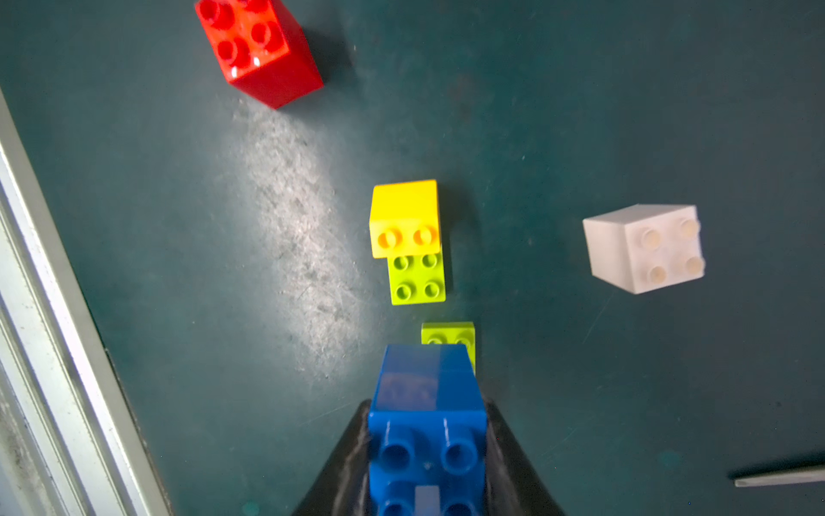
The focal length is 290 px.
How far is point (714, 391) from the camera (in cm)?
18.4
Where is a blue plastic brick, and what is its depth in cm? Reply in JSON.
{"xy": [428, 414], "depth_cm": 7.8}
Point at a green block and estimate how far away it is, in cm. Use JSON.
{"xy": [417, 273], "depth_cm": 16.2}
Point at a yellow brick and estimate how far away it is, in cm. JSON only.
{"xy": [405, 226], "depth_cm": 13.4}
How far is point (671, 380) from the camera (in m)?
0.18
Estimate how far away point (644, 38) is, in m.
0.16
